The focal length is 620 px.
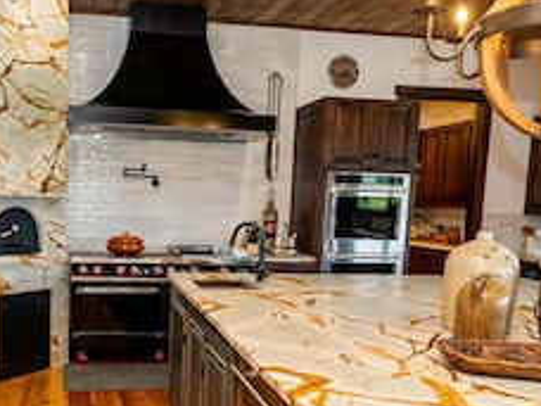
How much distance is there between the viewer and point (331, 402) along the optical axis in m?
1.32

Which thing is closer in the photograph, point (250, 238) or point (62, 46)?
point (62, 46)

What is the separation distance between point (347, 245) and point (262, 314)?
2926 millimetres

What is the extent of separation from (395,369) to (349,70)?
14.5ft

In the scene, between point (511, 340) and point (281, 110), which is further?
point (281, 110)

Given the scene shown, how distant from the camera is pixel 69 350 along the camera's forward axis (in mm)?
4283

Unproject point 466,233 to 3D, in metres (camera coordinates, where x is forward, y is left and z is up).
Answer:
(6.30, -1.82, -0.35)

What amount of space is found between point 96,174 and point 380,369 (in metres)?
3.87

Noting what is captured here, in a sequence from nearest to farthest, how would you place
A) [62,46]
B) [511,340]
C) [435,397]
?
[435,397] < [511,340] < [62,46]

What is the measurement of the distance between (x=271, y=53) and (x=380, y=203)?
1.57 metres

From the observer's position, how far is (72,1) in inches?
189

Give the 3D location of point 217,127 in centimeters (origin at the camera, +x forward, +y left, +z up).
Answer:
(466, 43, 53)

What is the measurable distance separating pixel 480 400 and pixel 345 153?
12.5 feet

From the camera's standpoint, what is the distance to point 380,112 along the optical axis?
522cm

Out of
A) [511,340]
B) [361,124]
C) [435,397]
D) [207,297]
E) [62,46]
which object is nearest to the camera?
[435,397]

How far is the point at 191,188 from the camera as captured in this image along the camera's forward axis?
209 inches

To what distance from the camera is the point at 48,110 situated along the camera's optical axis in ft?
14.0

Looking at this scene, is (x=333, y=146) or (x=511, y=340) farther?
(x=333, y=146)

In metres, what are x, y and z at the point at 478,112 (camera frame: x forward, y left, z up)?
(6.06, -1.79, 0.74)

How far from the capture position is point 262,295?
2.75 m

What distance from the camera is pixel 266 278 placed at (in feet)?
10.6

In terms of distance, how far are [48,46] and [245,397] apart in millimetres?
3254

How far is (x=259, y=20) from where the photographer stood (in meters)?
5.37
